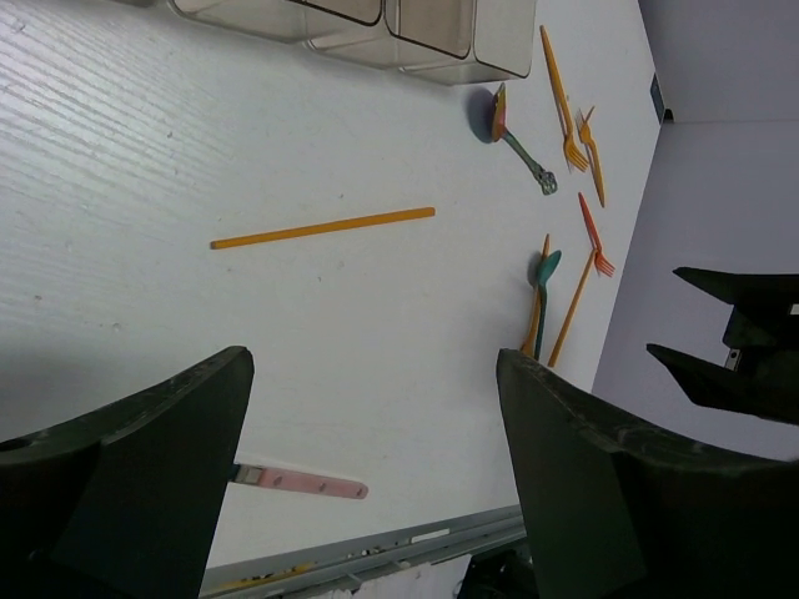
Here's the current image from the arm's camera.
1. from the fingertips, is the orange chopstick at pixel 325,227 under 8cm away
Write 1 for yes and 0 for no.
0
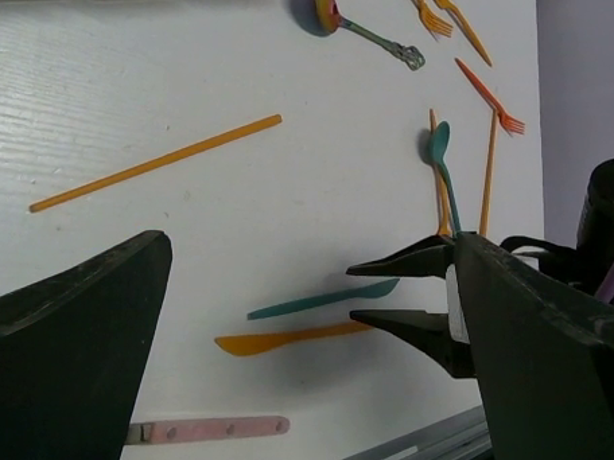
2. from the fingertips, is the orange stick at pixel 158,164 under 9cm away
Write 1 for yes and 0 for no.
0
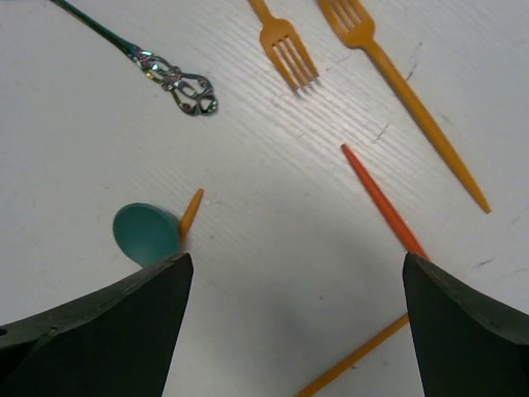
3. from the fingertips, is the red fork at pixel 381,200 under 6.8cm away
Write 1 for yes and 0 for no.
0
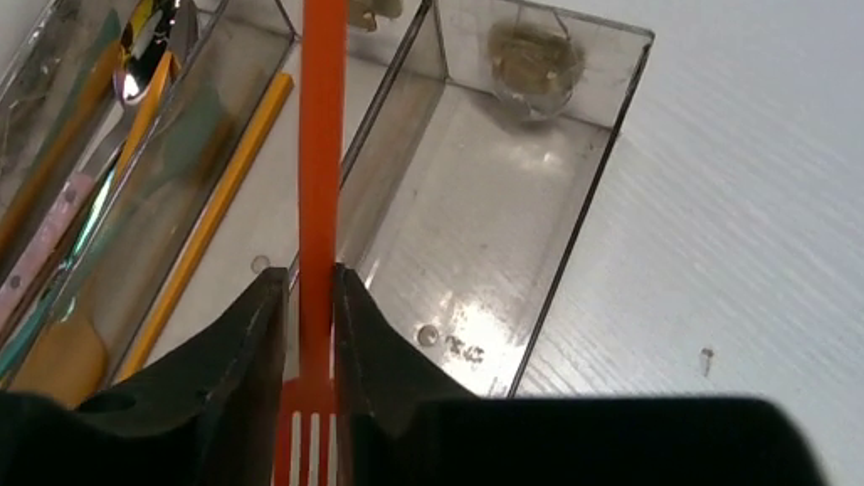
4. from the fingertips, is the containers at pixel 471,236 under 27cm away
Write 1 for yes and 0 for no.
1
